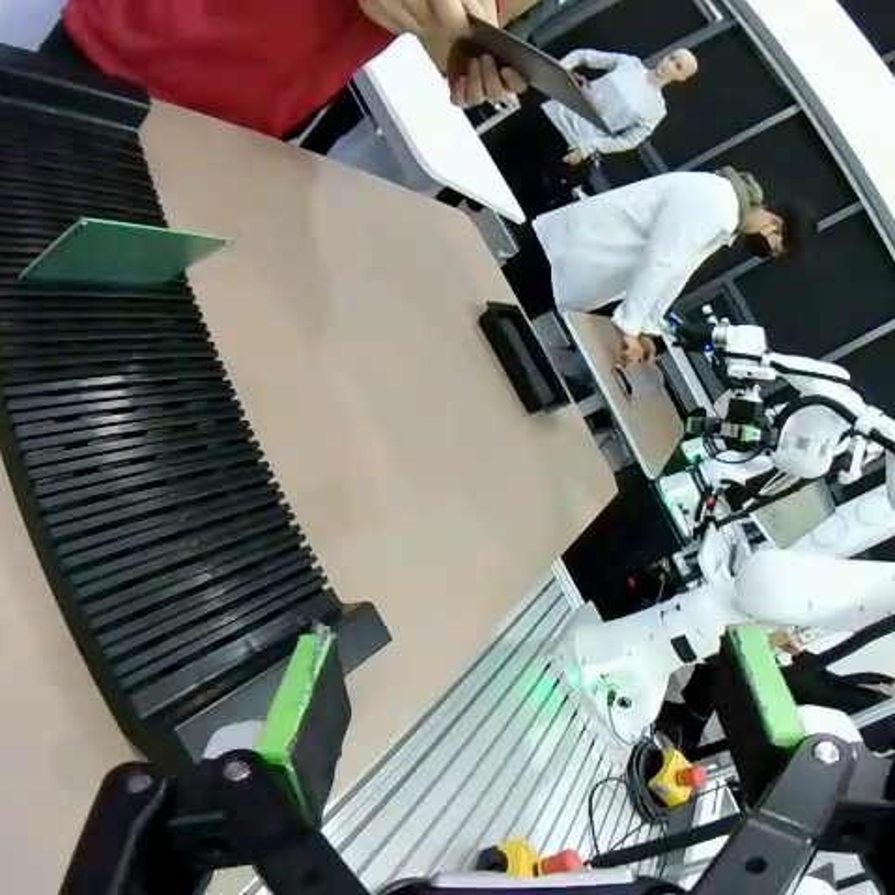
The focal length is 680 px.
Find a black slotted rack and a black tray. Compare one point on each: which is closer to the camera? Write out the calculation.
Black slotted rack: pixel (185, 578), depth ≈ 32.5 cm
Black tray: pixel (505, 326), depth ≈ 105.2 cm
Compare the depths: 32.5 < 105.2
Closer: black slotted rack
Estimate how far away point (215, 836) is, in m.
0.084
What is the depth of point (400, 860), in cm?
55.0
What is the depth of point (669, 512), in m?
2.047
